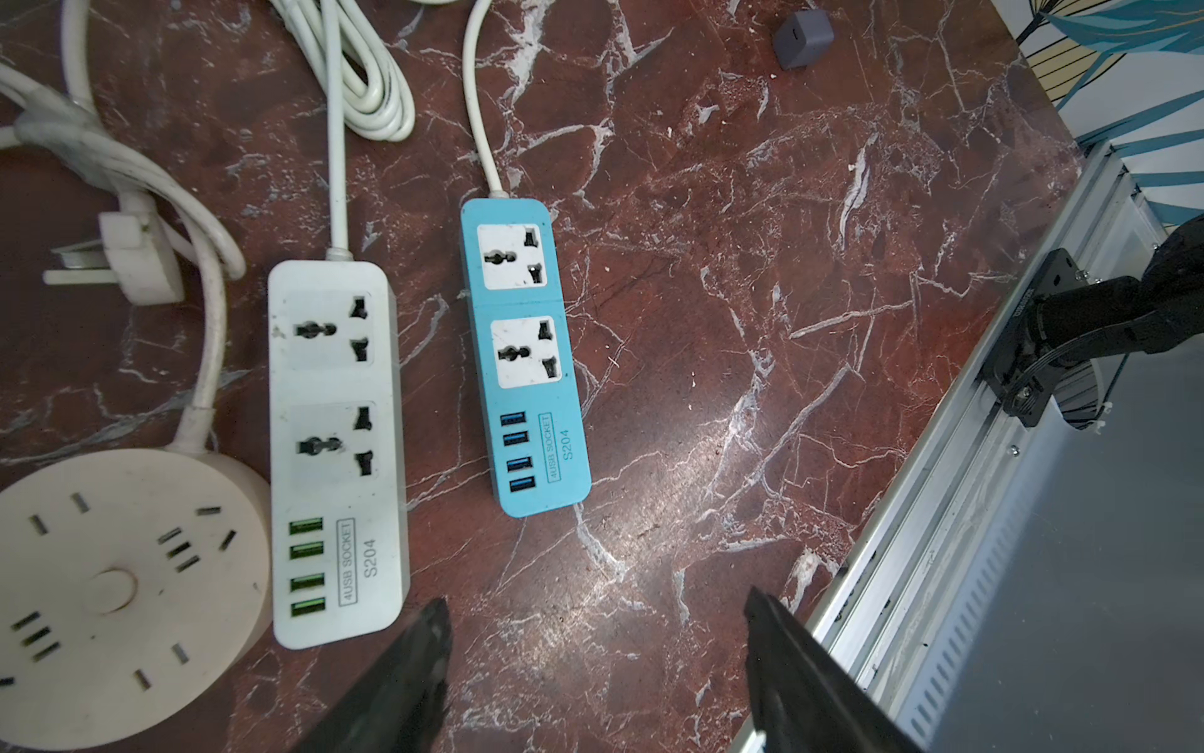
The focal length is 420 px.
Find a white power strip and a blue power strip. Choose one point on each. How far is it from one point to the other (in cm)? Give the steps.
White power strip: pixel (340, 547), depth: about 18.5 cm
Blue power strip: pixel (520, 325), depth: about 22.6 cm
Difference across the image: about 12.0 cm
Depth difference = 22.6 - 18.5 = 4.1 cm
Straight-line distance = sqrt(difference across the image^2 + depth difference^2) = sqrt(12.0^2 + 4.1^2) = 12.7 cm
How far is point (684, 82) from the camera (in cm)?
32.4
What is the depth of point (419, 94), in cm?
25.6
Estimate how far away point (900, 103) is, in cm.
41.0
